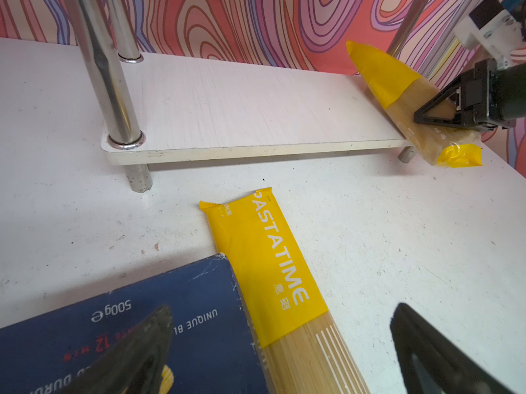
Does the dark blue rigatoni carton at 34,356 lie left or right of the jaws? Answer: Left
